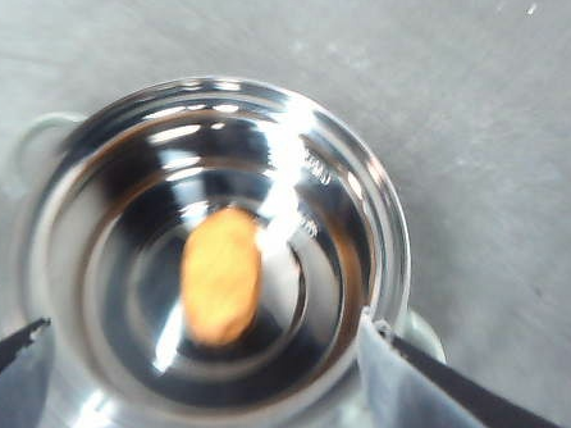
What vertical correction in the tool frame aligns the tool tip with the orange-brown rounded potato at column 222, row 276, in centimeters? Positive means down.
10
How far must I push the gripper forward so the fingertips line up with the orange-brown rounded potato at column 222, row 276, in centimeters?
22
